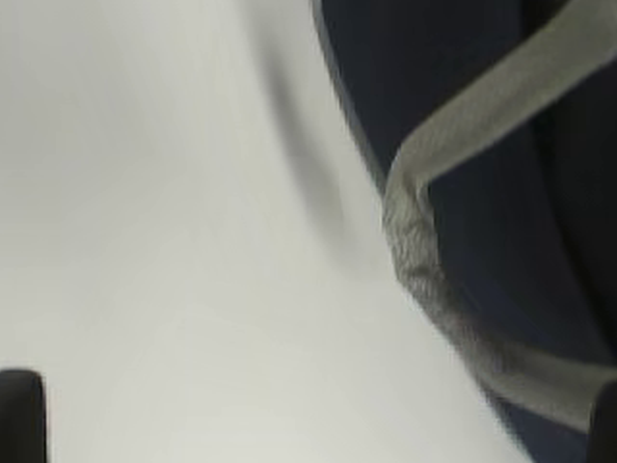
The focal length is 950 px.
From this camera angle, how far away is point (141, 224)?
13.81 inches

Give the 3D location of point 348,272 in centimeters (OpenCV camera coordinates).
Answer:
(1.5, 1.6, 36.4)

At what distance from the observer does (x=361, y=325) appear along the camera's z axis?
1.195ft

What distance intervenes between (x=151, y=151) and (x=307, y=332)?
0.295 feet

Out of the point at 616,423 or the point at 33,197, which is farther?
the point at 33,197

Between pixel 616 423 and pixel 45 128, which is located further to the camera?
pixel 45 128

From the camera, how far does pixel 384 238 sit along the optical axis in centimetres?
36.6

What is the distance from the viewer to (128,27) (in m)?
0.35

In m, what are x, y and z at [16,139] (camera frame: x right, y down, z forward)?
(-0.107, -0.033, 0.347)

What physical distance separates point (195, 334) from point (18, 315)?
0.07 metres

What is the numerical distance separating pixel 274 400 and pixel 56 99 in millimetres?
138

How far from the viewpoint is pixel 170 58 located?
354mm

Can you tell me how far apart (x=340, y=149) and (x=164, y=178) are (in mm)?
68

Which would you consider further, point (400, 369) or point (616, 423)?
point (400, 369)

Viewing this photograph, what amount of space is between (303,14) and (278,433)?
160 millimetres

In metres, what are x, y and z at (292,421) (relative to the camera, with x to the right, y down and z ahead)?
(-0.006, 0.072, 0.361)

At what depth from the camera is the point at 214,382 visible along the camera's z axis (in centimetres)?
35.6

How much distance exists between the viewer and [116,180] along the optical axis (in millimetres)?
350

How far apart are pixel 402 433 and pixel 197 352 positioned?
0.09 metres

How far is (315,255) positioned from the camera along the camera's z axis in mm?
361

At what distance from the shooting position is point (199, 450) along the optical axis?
0.36 meters
